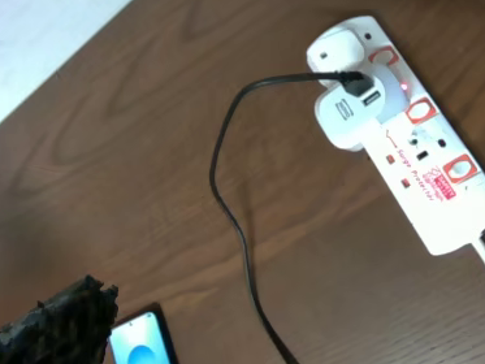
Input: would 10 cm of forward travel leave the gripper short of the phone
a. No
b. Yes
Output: b
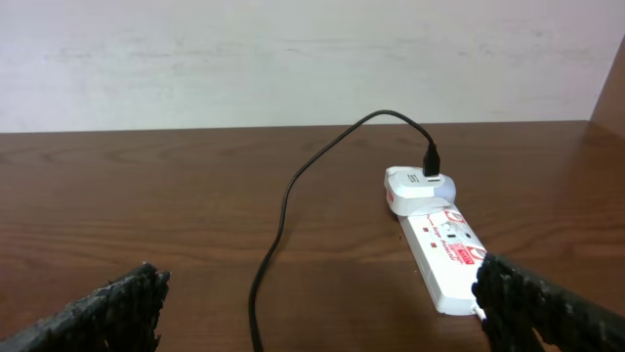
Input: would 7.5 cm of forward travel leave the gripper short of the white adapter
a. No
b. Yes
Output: b
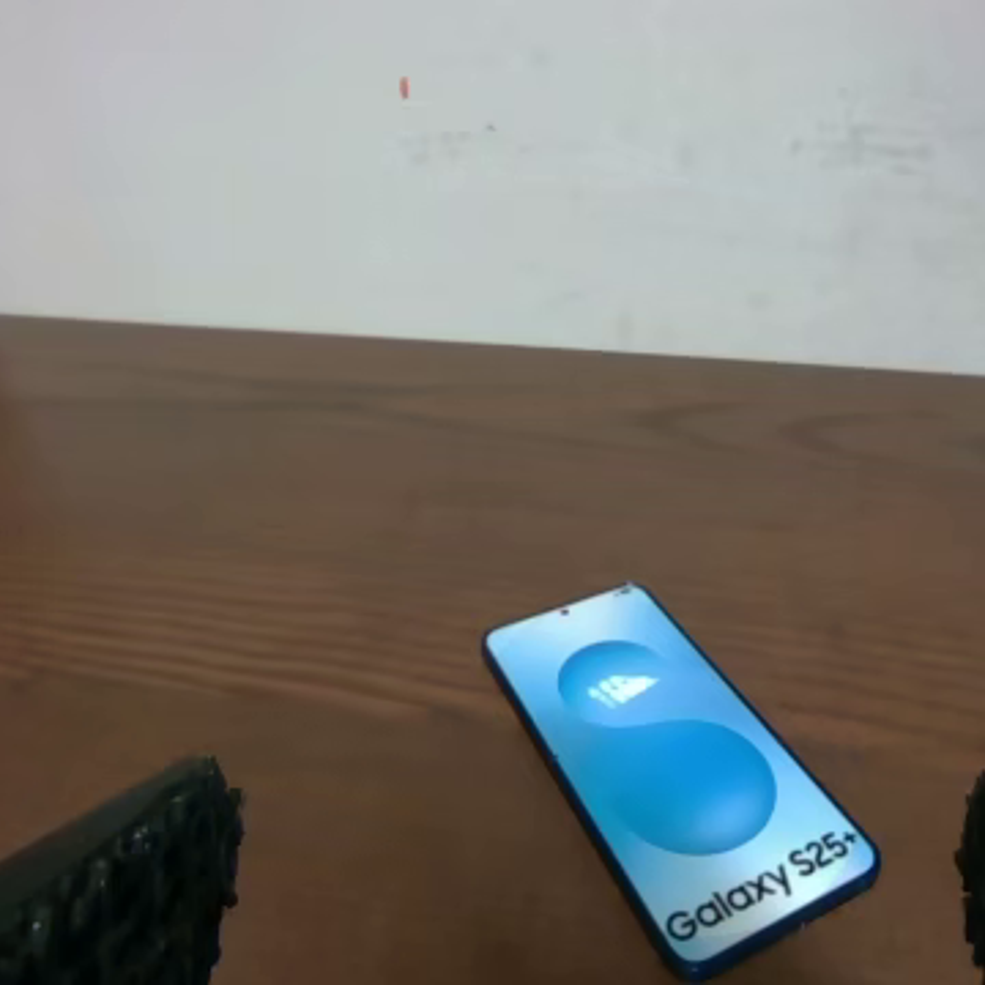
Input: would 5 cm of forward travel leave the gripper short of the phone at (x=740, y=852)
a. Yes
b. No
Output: a
